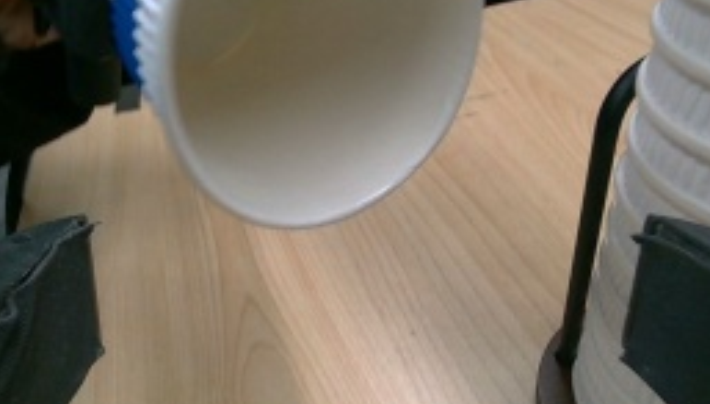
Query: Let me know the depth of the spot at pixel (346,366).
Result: The camera is 25.2 cm from the spot at pixel (346,366).
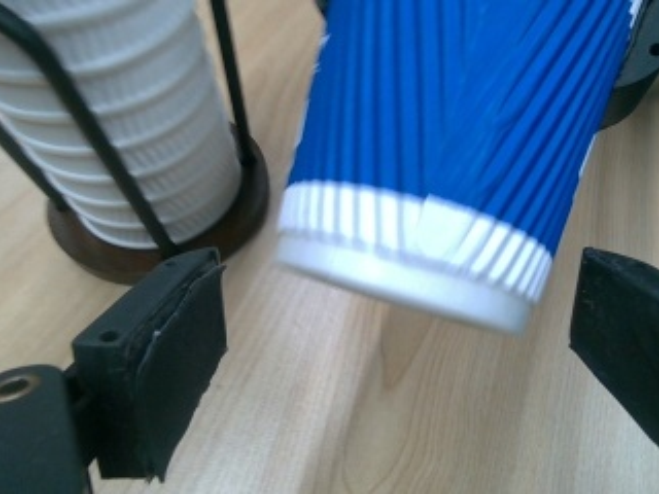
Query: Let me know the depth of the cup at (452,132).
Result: The camera is 7.3 cm from the cup at (452,132).
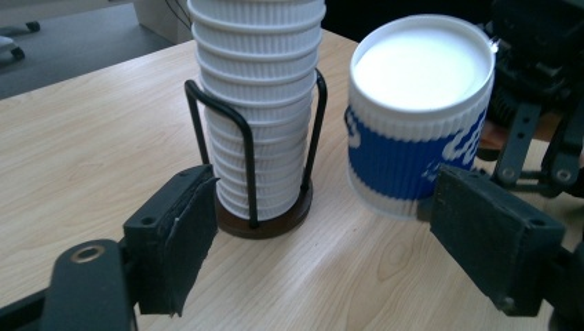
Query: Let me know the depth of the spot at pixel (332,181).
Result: The camera is 31.9 cm from the spot at pixel (332,181).
